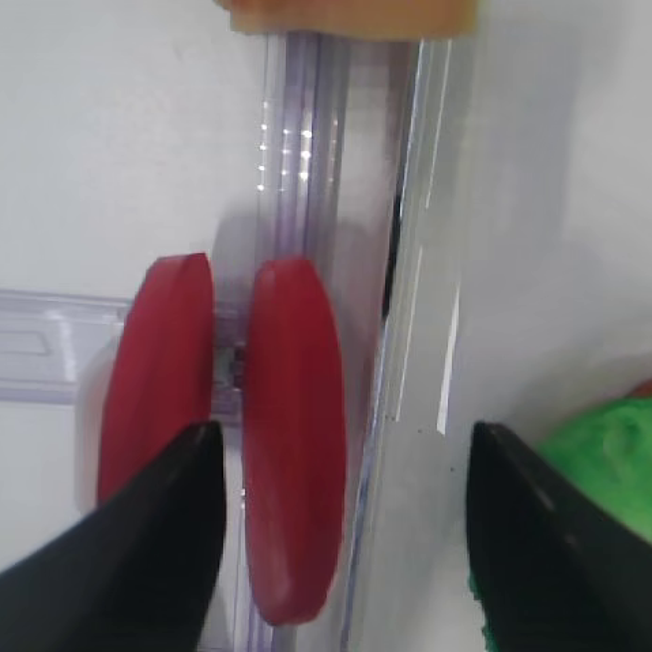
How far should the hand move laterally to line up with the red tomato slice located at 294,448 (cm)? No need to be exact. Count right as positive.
-1
